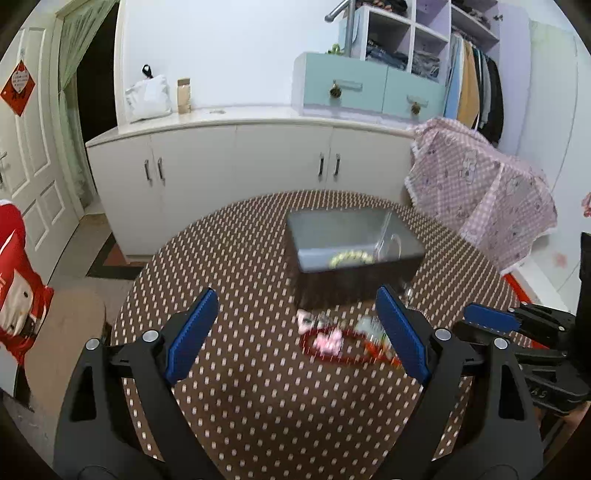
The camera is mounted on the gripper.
**the depth at the pink charm at <329, 342>?**
Around 195 mm

**Which of the surface at <302, 141> and the grey metal tin at <355, 255> is at the greater distance from the camera?**
The surface at <302, 141>

**Where along the depth axis is the surface at <346, 205>, counting from the camera?**
Around 415 mm

**Judging from the image, how far is the grey metal tin at <355, 255> from the pink charm at <329, 342>?**
Around 109 mm

**The surface at <373, 270> and the surface at <165, 58>: which of them is farther from the lens?**
The surface at <165, 58>

**Range to the surface at <350, 291>?**
Around 222 mm

**The surface at <123, 106> is less than 2000 mm from camera, true? Write 1 for yes and 0 for no.**
1

